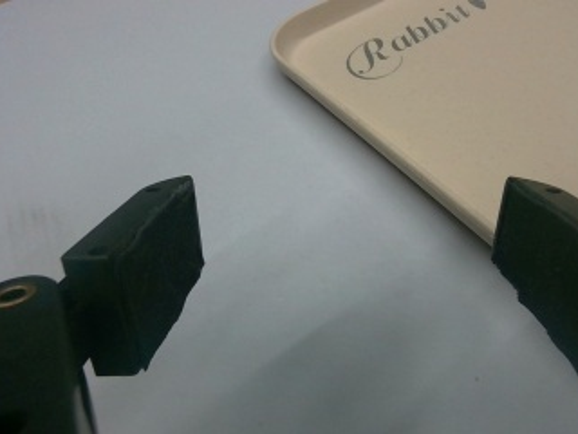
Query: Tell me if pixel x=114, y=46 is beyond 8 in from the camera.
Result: yes
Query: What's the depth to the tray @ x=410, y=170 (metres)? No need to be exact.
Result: 0.15 m
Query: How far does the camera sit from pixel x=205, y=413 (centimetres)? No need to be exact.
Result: 12 cm
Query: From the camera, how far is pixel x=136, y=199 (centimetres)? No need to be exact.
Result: 9 cm
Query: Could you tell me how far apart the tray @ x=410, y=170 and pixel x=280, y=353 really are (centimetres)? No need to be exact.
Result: 8 cm
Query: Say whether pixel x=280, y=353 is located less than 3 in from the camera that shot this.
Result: no
